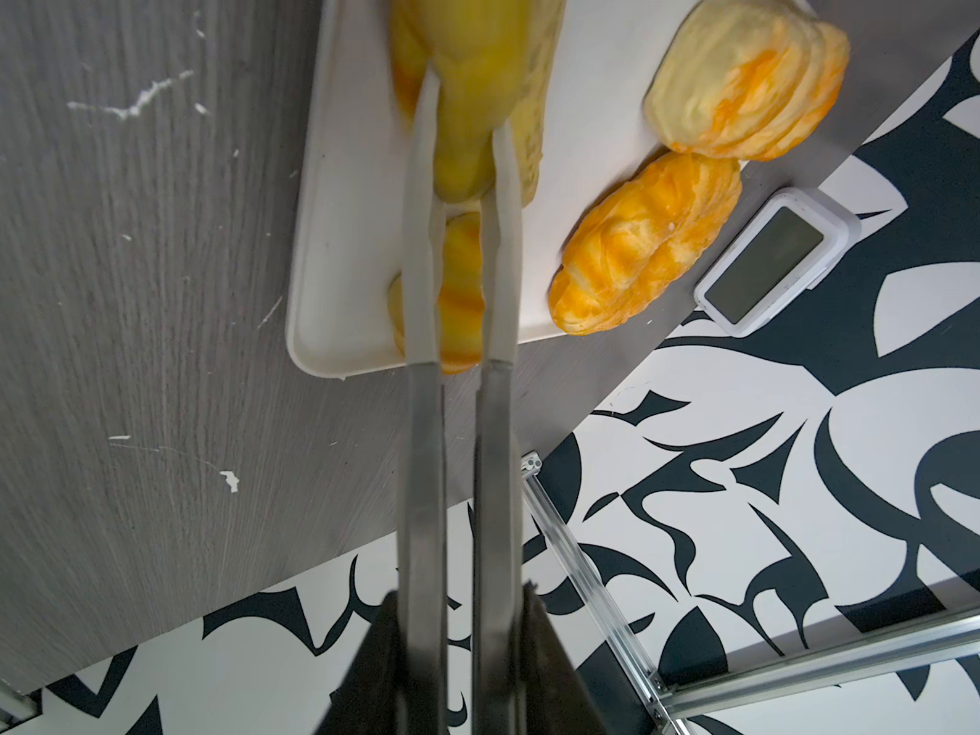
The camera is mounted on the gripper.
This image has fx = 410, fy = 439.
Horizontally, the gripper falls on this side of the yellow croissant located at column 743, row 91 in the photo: left
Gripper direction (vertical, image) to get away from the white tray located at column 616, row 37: down.
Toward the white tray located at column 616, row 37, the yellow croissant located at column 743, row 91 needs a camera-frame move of 5.7 centimetres to the left, 2.0 centimetres up and 0.3 centimetres back.
